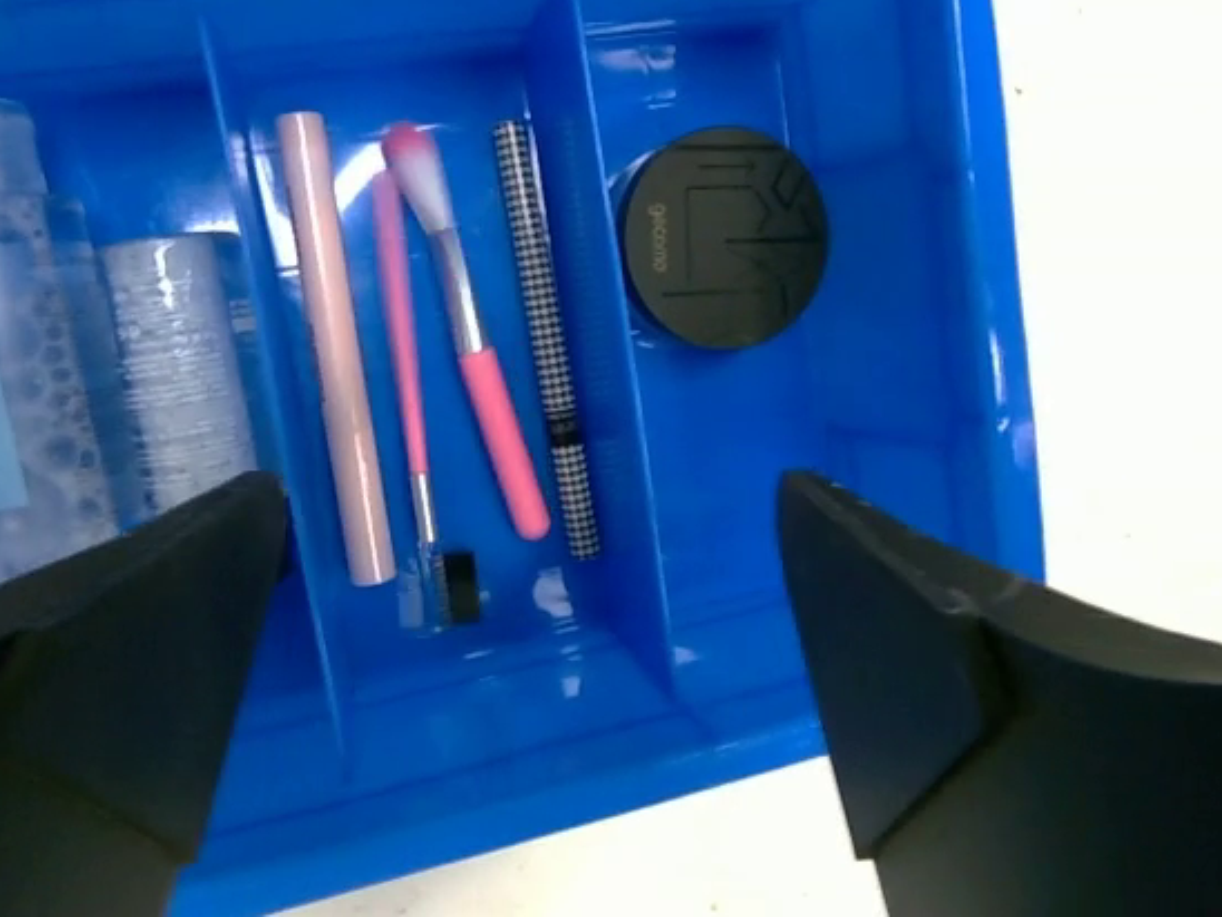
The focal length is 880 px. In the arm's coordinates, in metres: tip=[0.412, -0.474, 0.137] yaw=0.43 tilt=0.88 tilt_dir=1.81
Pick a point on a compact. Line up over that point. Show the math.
Compact: at (721, 215)
Going straight down, the gripper lands at: (452, 439)
Error right in the image ≈ 0.070 m
Error up in the image ≈ 0.062 m
Image right, in the arm's axes = (cos(yaw), sin(yaw)) = (cos(0.43), sin(0.43)) = (0.909, 0.417)
Image up, in the arm's axes = (-sin(yaw), cos(yaw)) = (-0.417, 0.909)
Move = error right × image right + error up × image up = 0.070 × (0.909, 0.417) + 0.062 × (-0.417, 0.909) = (0.038, 0.086) m
Goal = tip + move = (0.412, -0.474) + (0.038, 0.086) = (0.450, -0.388) m
Length of the move = √(0.038² + 0.086²) = 0.094 m
Lined up already (within 0.02 m)? 0.094 ≥ 0.02, so no
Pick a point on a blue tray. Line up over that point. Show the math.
Blue tray: at (797, 3)
Going straight down, the gripper lands at: (452, 439)
Error right in the image ≈ 0.096 m
Error up in the image ≈ 0.124 m
Image right, in the arm's axes = (cos(yaw), sin(yaw)) = (cos(0.43), sin(0.43)) = (0.909, 0.417)
Image up, in the arm's axes = (-sin(yaw), cos(yaw)) = (-0.417, 0.909)
Move = error right × image right + error up × image up = 0.096 × (0.909, 0.417) + 0.124 × (-0.417, 0.909) = (0.036, 0.153) m
Goal = tip + move = (0.412, -0.474) + (0.036, 0.153) = (0.448, -0.321) m
Length of the move = √(0.036² + 0.153²) = 0.157 m
Lined up already (within 0.02 m)? 0.157 ≥ 0.02, so no
